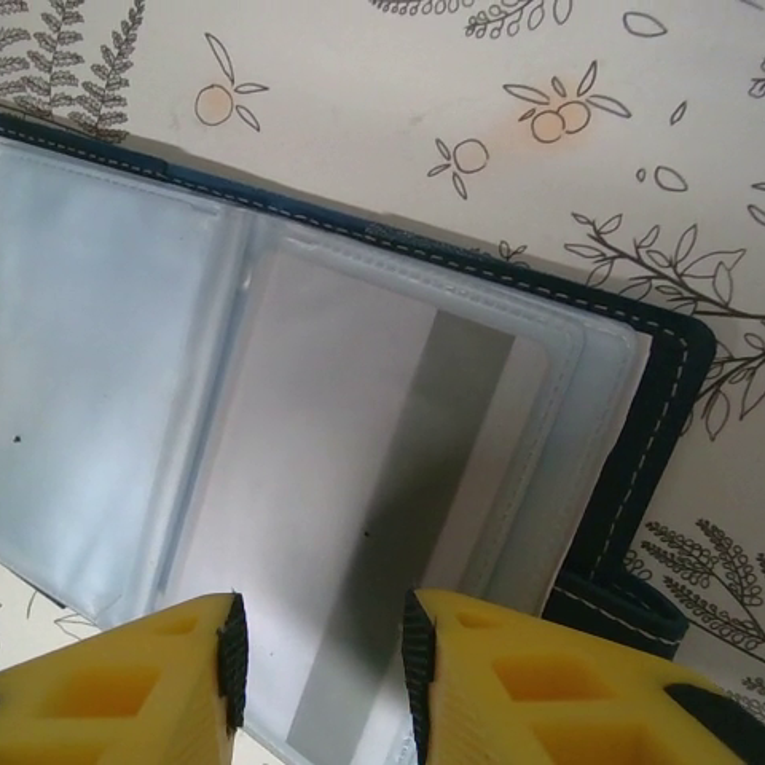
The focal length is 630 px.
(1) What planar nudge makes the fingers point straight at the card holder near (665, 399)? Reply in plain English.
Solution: Aligning the claw with the card holder near (665, 399) in the tool frame takes 5.1 cm to the right and 3.0 cm up.
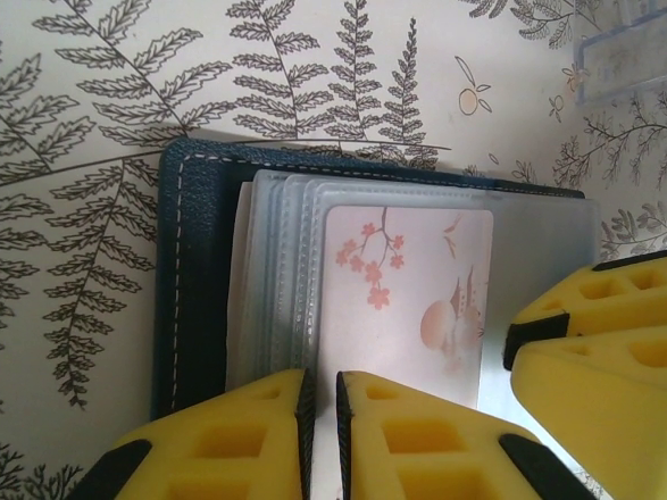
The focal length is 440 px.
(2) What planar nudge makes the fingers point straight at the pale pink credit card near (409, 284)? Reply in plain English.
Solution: Aligning the claw with the pale pink credit card near (409, 284) in the tool frame takes 2.1 cm to the right and 1.3 cm up.
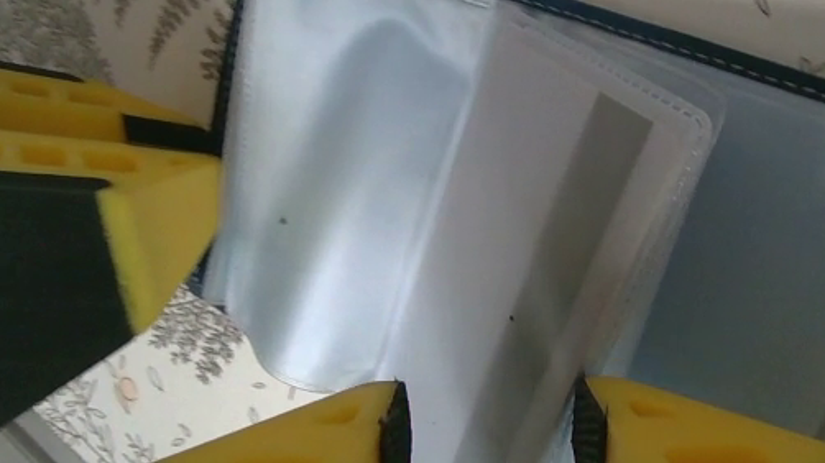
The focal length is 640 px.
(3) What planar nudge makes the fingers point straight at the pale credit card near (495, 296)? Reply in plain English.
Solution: Aligning the claw with the pale credit card near (495, 296) in the tool frame takes 0.1 cm to the right and 0.3 cm up.
